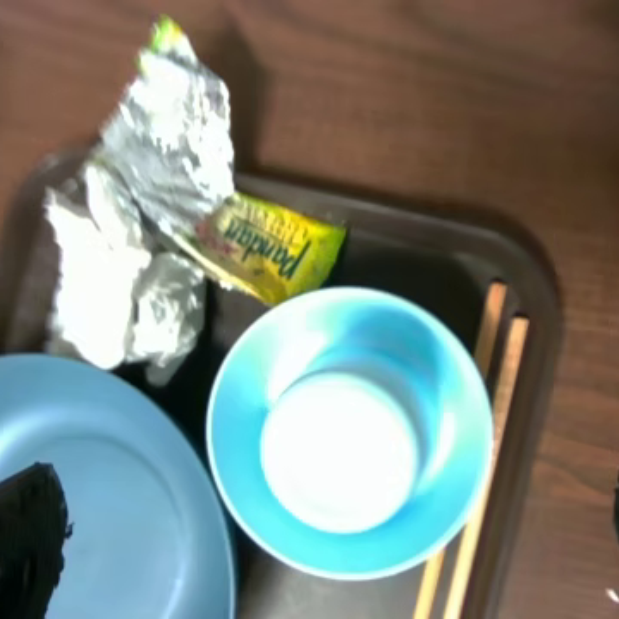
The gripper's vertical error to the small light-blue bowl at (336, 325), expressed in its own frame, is 4.1 cm down.
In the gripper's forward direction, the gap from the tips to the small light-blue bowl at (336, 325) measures 15.3 cm.
